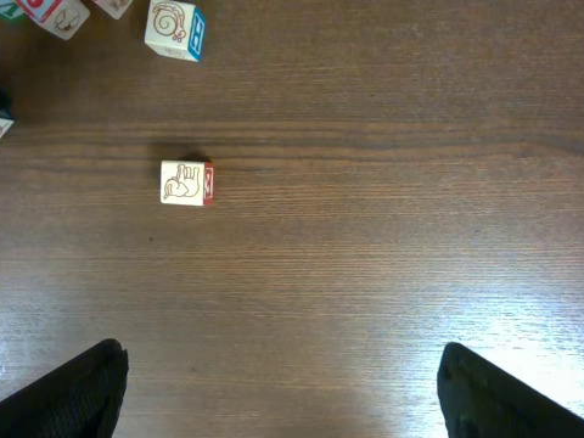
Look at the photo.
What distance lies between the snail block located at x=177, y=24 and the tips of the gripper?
24.4 cm
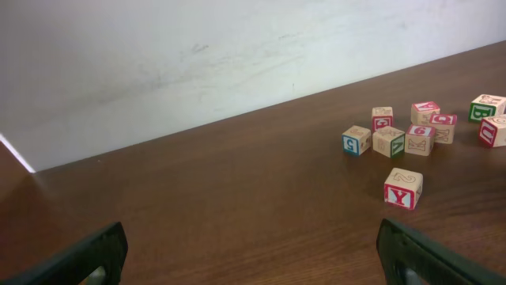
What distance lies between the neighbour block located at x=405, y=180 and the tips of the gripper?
25.3 cm
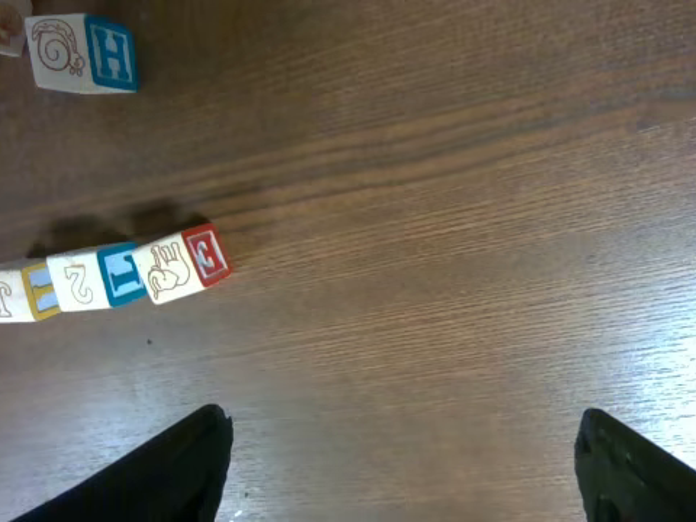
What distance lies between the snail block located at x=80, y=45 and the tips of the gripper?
22.6 cm
